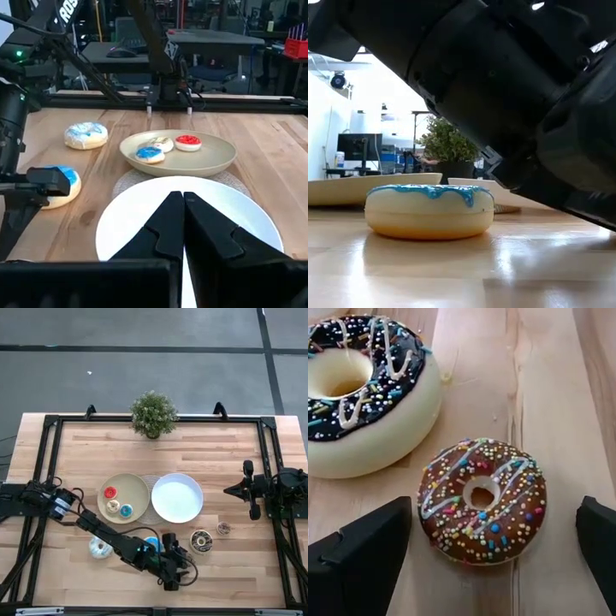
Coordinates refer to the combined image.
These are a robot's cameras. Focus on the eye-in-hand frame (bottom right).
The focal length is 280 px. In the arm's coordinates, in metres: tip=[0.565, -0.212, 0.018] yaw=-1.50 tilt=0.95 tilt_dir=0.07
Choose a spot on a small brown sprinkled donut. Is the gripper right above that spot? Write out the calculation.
Small brown sprinkled donut: at (483, 500)
Spot straight below the gripper: (498, 513)
Offset right in the image ≈ -0.006 m
Offset up in the image ≈ 0.000 m
Image right, in the arm's axes = (cos(yaw), sin(yaw)) = (cos(-1.50), sin(-1.50)) = (0.071, -0.997)
Image up, in the arm's axes = (-sin(yaw), cos(yaw)) = (0.997, 0.071)
Move = offset right * image right + offset up * image up = -0.006 * (0.071, -0.997) + 0.000 * (0.997, 0.071) = (0.000, 0.006) m
Goal = tip + move = (0.565, -0.212) + (0.000, 0.006) = (0.565, -0.206) m
Length of the move = sqrt(0.000^2 + 0.006^2) = 0.006 m
Lined up (within 0.02 m)? 0.006 < 0.02, so yes
